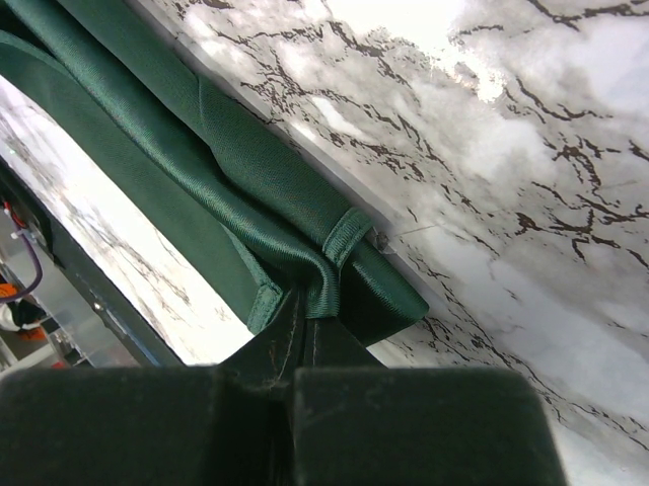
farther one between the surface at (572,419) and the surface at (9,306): the surface at (9,306)
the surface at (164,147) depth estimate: 13.5 centimeters
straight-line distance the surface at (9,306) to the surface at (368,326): 228.8 centimeters
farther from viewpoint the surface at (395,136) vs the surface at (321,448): the surface at (395,136)
